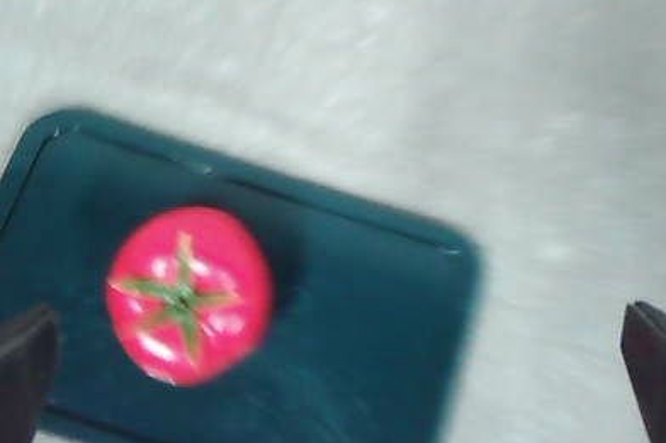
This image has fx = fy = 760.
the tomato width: 0.073 meters
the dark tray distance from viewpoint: 0.389 meters
